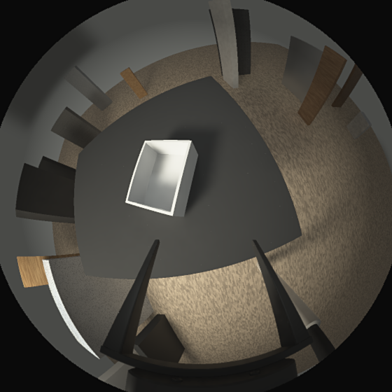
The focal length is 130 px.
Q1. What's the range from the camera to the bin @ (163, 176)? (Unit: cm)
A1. 34.8 centimetres

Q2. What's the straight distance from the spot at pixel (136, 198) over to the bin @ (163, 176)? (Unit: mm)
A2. 96 millimetres

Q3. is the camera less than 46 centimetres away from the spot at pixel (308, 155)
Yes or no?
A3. no

